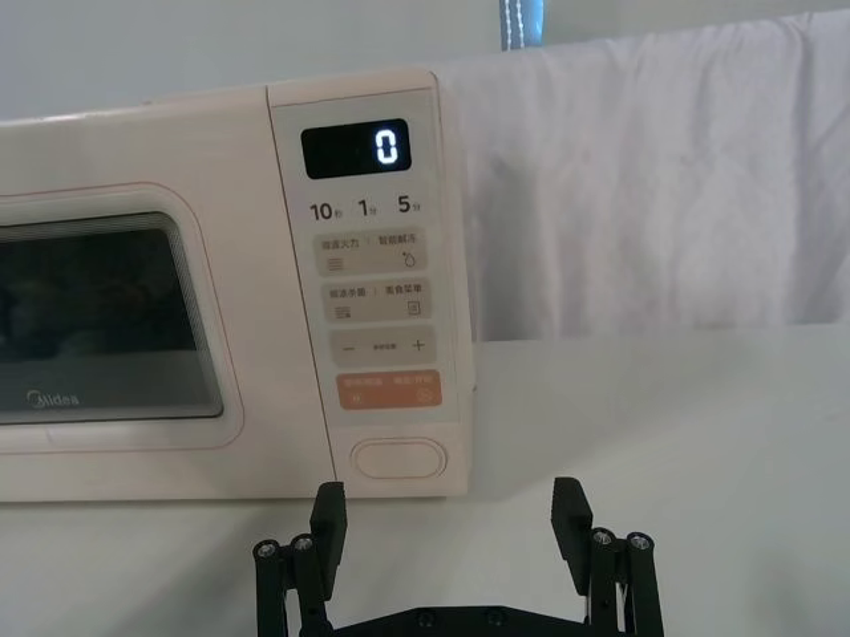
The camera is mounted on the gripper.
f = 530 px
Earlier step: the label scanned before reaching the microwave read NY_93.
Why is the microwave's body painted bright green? The microwave isn't green; its body is a pale cream-pink colour.
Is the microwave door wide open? No, it's closed.
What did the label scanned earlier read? NY_93
The button near (397, 461) or the white cloth near (638, 187): which one is nearer the camera? the button
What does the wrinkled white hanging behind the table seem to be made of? Fabric
What's the real length of the button near (397, 461), longest dimension? Answer in centimeters. No need to be exact. 6 cm
